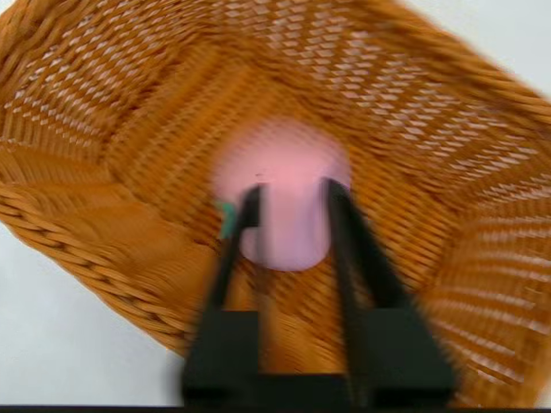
Depth comparison between the spot at pixel (547, 36) and the spot at pixel (260, 121): which is farther?

The spot at pixel (547, 36).

Depth comparison between the spot at pixel (41, 238) and the spot at pixel (62, 275): which is farther?

The spot at pixel (62, 275).

What's the camera depth reading for the spot at pixel (0, 314)?

24.0 cm.

What depth does the camera see the spot at pixel (131, 359) at?

24.2 cm.

Compute the depth of the spot at pixel (286, 117) in camera coordinates.

27.8 cm.

what's the real distance the spot at pixel (260, 121) to the spot at pixel (0, 314)

22.4 cm.

